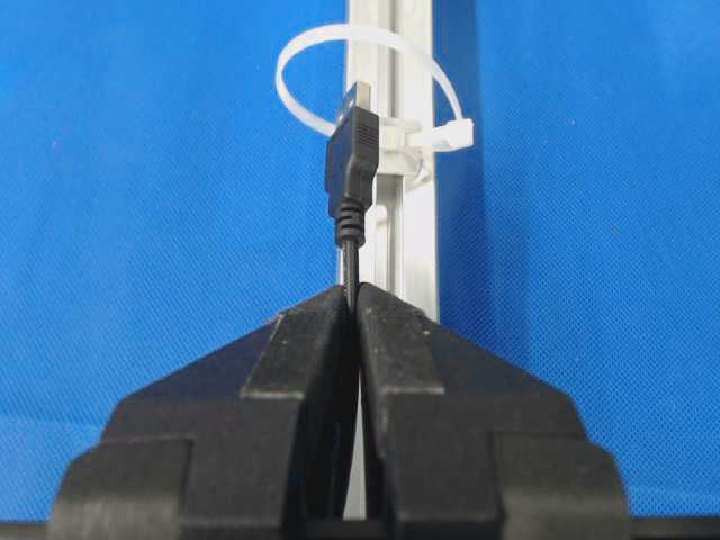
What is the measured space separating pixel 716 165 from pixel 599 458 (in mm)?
223

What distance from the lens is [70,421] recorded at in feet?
0.711

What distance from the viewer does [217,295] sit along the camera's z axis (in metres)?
0.236

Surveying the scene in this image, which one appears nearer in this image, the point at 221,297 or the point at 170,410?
the point at 170,410

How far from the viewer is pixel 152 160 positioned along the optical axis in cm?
25.7

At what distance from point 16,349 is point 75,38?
125mm

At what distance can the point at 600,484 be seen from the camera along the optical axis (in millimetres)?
78

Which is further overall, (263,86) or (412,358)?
(263,86)

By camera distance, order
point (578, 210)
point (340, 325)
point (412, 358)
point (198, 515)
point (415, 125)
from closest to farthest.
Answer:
point (198, 515) → point (412, 358) → point (340, 325) → point (415, 125) → point (578, 210)

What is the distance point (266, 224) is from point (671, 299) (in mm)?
137

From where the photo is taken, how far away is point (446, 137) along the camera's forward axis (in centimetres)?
22.0

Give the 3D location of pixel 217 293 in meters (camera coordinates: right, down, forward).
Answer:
(-0.045, 0.004, 0.236)

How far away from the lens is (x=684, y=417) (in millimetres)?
226

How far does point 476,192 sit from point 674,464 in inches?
4.24

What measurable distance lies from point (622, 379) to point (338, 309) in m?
0.133

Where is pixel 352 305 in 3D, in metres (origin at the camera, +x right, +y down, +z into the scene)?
(-0.001, 0.005, 0.140)

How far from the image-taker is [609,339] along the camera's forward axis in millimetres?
235

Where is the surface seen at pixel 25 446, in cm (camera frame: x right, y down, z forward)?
(-9.6, 4.8, 21.3)

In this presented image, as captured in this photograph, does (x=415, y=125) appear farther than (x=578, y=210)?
No

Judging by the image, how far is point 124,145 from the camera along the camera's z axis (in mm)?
259

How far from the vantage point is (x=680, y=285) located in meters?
0.245

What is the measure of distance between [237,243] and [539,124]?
0.392ft

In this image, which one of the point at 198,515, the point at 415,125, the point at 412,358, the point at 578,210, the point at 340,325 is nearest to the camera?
the point at 198,515
